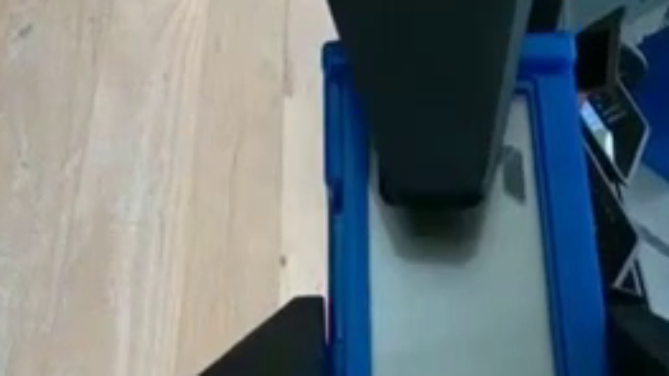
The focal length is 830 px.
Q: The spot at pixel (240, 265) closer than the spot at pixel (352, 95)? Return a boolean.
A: False
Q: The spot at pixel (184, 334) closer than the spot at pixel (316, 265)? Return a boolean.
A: True
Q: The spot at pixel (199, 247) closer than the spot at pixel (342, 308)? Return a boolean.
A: False
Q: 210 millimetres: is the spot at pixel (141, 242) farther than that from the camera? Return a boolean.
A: True
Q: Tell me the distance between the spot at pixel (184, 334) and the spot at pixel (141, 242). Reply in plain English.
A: Best guess: 37 millimetres.
